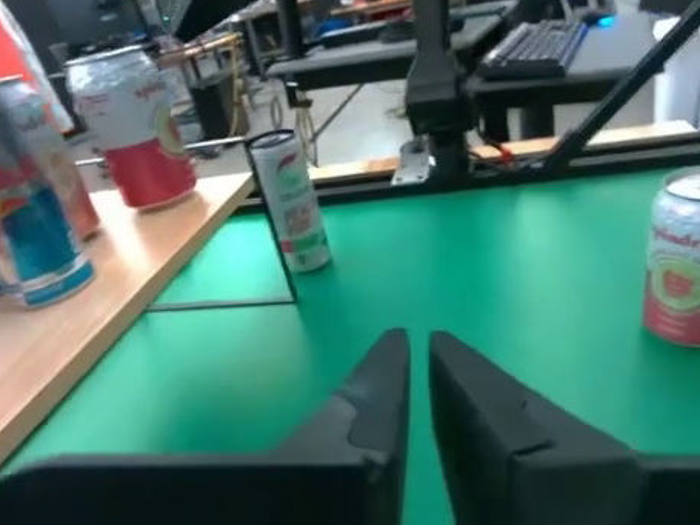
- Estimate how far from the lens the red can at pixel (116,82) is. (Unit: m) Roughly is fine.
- 0.38 meters
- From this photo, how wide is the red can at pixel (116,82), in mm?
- 56 millimeters
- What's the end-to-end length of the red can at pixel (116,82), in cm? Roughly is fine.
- 12 centimeters
